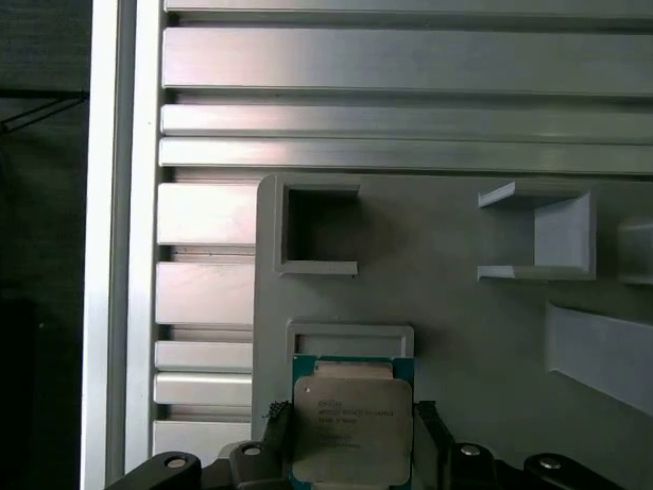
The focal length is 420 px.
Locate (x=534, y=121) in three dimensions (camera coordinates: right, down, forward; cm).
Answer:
(10.5, -6.2, 21.2)

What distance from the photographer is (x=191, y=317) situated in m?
0.21

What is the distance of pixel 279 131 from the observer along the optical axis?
21.4 centimetres

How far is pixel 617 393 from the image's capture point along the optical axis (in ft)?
0.51

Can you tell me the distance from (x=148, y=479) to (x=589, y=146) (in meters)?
0.23

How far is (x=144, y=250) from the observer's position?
212 mm

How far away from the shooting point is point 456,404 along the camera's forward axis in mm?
201

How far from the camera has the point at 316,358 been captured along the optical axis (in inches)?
6.07

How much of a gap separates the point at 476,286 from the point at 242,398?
0.13 m

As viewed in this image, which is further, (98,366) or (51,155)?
(51,155)

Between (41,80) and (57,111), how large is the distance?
0.23m

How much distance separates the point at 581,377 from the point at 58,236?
3.883 feet

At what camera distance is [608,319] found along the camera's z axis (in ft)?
0.53

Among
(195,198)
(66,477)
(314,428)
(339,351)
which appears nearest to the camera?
(314,428)

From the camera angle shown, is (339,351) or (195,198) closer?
(339,351)

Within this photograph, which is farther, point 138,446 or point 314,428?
point 138,446

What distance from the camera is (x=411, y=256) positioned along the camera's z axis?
0.20 meters

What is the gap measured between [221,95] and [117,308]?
0.12 metres

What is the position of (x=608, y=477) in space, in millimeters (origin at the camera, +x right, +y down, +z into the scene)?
(136, 112, 199)

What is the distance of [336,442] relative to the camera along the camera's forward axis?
148mm

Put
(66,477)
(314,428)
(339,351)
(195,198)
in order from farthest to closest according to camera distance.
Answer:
(66,477) > (195,198) > (339,351) > (314,428)

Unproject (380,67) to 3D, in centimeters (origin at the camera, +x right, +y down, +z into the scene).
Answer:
(2.7, -8.9, 21.3)

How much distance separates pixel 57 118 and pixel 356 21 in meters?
1.13
